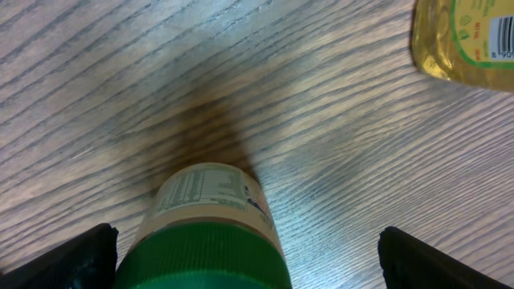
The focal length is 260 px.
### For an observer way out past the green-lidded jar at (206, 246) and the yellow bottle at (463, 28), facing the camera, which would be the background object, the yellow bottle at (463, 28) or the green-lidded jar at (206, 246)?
The green-lidded jar.

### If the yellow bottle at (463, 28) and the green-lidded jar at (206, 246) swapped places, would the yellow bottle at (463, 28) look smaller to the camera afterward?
No.

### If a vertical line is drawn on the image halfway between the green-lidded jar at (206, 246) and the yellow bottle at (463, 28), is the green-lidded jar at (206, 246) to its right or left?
Left.

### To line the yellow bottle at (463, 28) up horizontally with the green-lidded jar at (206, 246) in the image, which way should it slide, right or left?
Left.

